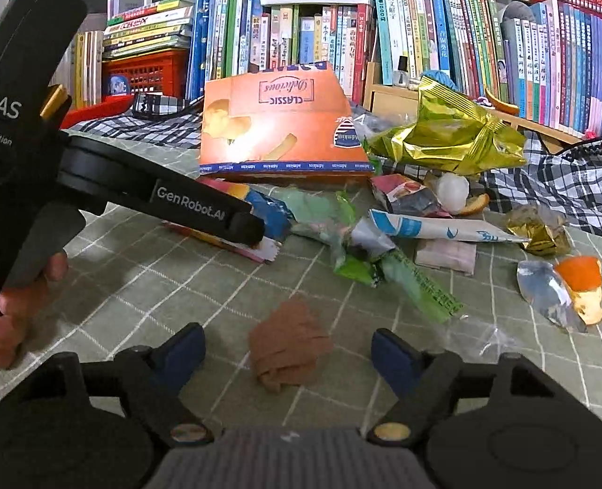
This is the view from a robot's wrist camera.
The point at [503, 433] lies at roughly 4.9 cm from the camera.
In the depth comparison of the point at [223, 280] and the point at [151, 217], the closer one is the point at [223, 280].
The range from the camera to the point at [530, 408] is 5.5 cm.
